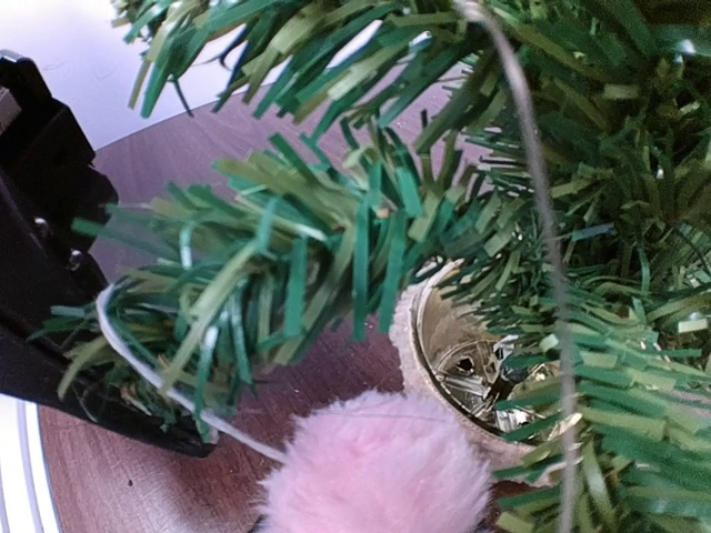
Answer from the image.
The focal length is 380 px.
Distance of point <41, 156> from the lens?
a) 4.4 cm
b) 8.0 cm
b)
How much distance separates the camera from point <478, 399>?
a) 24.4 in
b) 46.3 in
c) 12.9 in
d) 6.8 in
d)
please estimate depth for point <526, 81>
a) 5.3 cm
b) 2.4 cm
a)
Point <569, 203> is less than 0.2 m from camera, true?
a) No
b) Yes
b)
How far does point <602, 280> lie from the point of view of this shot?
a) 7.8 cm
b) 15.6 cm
a)
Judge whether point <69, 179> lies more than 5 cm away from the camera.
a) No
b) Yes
b)
